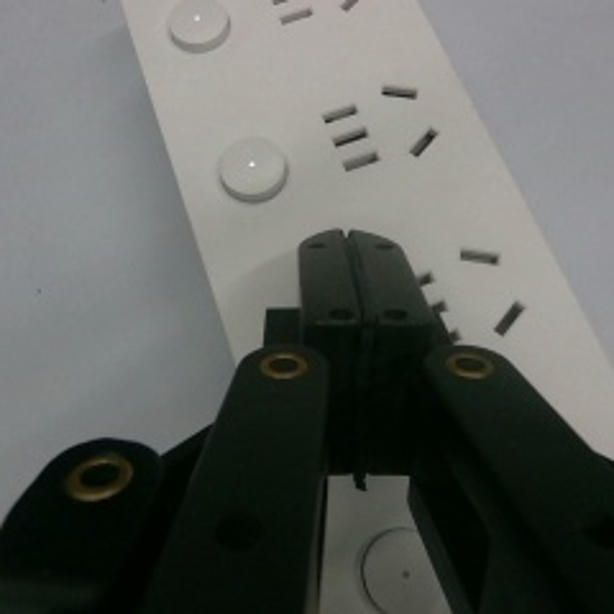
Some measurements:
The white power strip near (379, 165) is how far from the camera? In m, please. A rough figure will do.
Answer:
0.12
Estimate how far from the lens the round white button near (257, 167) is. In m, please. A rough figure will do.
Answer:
0.12
